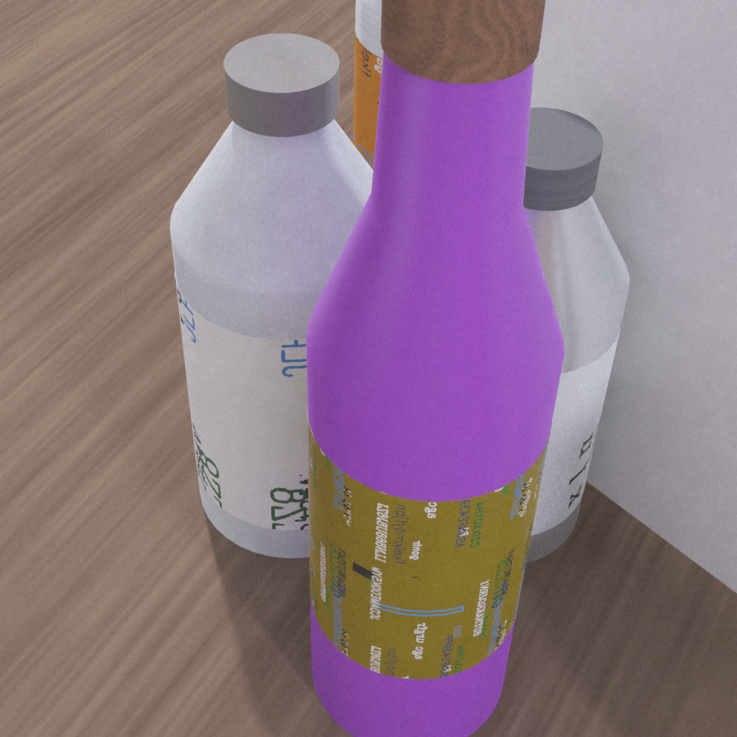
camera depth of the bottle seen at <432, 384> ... 256 mm.
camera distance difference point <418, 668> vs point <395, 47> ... 104 mm.
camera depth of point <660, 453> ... 397 mm.
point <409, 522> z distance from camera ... 283 mm.
